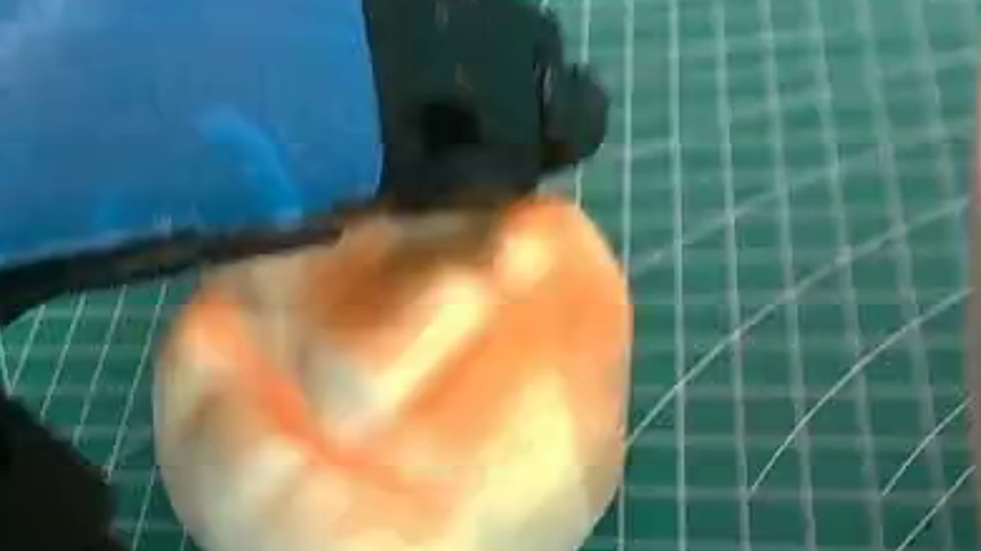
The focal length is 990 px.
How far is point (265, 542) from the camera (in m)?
0.142
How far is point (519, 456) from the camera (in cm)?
13.6
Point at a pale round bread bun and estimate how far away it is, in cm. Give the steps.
Location: (391, 408)
Edge pixels: (158, 447), (626, 383)
Apparent span = sqrt((626 - 158)^2 + (447 - 383)^2) = 472 px
Physical span: about 7.1 cm
Distance = focal length * physical span / apparent span = 990 * 7.1 / 472 = 14.9 cm
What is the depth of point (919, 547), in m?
0.150
